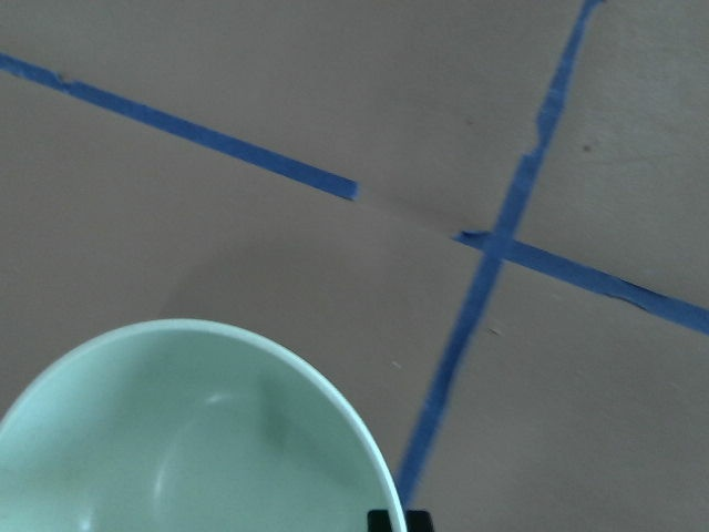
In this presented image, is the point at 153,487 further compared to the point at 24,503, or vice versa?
the point at 153,487

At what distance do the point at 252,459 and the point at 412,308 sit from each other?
9.4 centimetres

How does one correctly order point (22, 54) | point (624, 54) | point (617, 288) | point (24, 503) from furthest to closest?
point (22, 54) > point (624, 54) > point (617, 288) > point (24, 503)

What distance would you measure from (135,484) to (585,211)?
0.219m

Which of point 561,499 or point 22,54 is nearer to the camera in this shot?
point 561,499

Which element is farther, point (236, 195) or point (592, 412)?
point (236, 195)

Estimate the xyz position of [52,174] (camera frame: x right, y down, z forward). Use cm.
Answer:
(-16.8, -5.0, 28.4)

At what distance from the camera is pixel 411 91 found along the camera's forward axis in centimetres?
25.6

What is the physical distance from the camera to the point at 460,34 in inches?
10.15

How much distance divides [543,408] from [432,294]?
0.220ft

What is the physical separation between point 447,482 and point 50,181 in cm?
25.8

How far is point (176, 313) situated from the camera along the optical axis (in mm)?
254

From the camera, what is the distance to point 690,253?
0.218 metres

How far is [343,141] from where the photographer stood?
25.7 centimetres

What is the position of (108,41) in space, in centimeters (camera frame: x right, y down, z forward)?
(-14.4, -12.9, 29.6)

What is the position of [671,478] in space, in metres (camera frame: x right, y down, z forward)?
(0.126, 0.085, 0.203)

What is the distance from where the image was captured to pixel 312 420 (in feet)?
0.664

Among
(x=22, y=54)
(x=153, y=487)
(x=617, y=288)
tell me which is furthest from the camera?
(x=22, y=54)

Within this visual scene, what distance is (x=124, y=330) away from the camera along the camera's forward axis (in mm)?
168

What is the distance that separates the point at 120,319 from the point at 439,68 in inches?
8.04

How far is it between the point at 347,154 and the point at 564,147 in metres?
0.102

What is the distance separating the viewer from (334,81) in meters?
0.265

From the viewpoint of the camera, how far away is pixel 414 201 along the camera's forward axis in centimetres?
24.4
